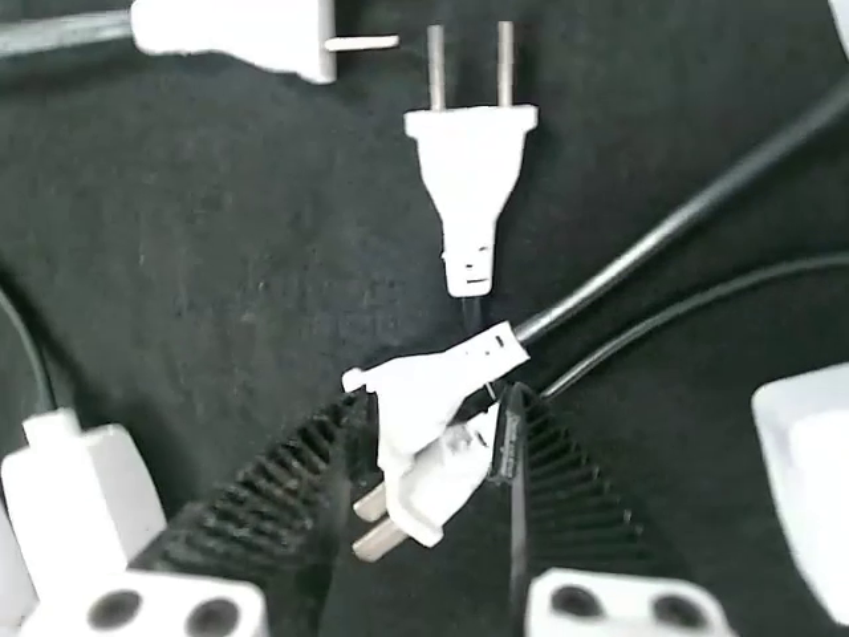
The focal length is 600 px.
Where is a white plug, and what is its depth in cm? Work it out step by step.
Pixel: (281, 36)
Endpoints: (135, 41), (397, 41)
Span in the image = 397 - 135 = 262 px
True span ≈ 5.5 cm
Depth = focal length × true span / span in the image = 600 × 5.5 / 262 = 12.6 cm
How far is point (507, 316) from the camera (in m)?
0.13
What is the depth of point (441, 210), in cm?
12.4
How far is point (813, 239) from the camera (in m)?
0.12
